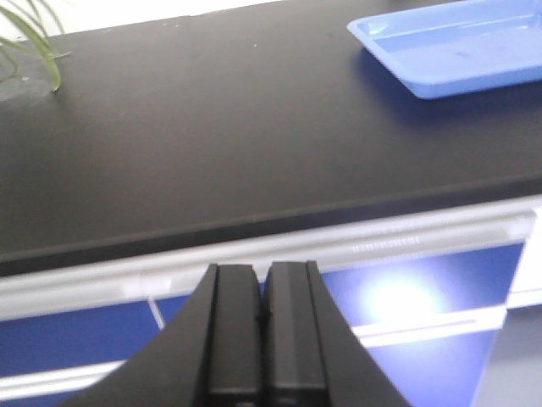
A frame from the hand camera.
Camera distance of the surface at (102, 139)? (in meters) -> 0.490 metres
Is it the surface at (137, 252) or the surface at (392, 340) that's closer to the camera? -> the surface at (137, 252)
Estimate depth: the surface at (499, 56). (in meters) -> 0.526 metres
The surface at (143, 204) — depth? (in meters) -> 0.373 metres
